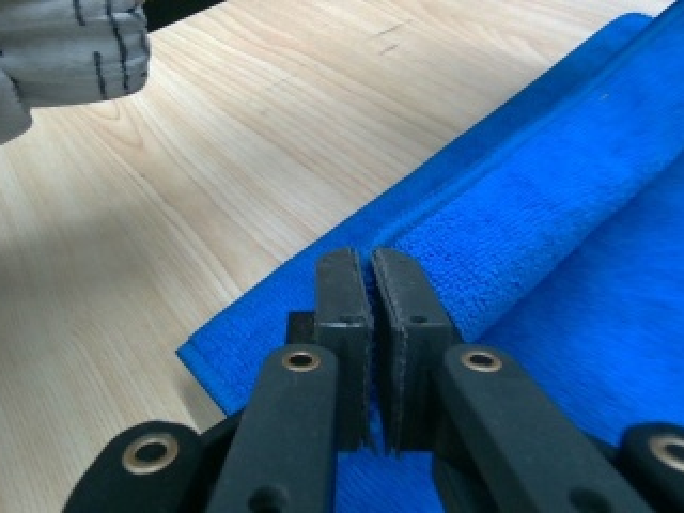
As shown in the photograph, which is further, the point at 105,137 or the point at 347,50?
the point at 347,50

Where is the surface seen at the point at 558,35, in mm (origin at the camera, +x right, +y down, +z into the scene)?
(140, -144, 305)

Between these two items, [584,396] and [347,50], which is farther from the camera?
[347,50]

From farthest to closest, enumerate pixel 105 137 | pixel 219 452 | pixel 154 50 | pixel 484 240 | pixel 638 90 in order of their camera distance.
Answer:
pixel 154 50 > pixel 105 137 > pixel 638 90 > pixel 484 240 > pixel 219 452

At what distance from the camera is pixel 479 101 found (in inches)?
10.54

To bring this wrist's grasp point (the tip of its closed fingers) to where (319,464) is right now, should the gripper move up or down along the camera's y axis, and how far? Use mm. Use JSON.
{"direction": "down", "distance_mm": 16}

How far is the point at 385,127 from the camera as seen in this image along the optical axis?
260mm

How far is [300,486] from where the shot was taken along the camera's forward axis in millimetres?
47

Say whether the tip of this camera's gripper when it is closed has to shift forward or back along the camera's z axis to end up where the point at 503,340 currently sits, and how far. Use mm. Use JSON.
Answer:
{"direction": "forward", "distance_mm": 61}

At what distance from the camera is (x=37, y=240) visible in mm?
227

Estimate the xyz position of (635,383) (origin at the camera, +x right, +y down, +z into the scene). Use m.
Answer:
(0.098, 0.042, 0.158)

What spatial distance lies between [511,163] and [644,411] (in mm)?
90

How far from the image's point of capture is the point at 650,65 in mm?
196

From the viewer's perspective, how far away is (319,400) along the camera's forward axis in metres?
0.061

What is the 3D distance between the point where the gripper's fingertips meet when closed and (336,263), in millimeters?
15

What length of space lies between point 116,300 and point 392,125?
169 millimetres

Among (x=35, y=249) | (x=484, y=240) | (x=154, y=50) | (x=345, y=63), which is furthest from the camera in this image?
(x=154, y=50)

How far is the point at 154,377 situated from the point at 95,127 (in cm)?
19.1

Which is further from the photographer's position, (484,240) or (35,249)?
(35,249)

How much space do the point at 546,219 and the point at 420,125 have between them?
123 mm

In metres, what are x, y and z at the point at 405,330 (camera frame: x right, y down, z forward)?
(0.010, 0.012, 0.076)

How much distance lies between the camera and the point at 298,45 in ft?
1.078

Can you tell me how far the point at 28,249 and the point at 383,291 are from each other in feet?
0.695

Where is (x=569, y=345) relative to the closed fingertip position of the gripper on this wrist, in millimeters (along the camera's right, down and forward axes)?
(78, 26, 58)

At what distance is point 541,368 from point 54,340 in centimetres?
19.2

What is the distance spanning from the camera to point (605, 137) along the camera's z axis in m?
0.177

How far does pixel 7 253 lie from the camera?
22.3 centimetres
